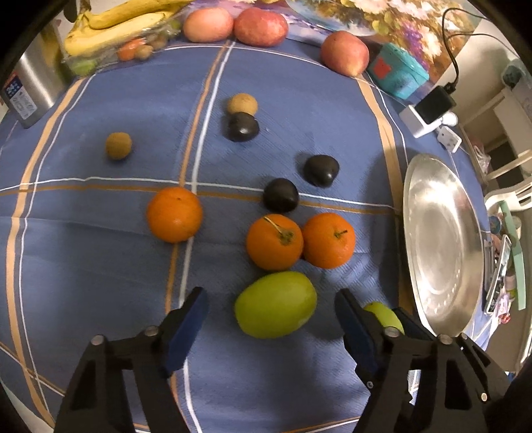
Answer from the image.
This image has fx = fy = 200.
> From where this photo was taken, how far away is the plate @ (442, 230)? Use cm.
Estimated at 20 centimetres.
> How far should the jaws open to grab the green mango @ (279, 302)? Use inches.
It's about 2 inches across.
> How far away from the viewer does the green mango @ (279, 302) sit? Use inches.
It's roughly 4 inches from the lens.
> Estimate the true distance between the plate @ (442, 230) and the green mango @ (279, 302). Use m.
About 0.25 metres, straight-line.
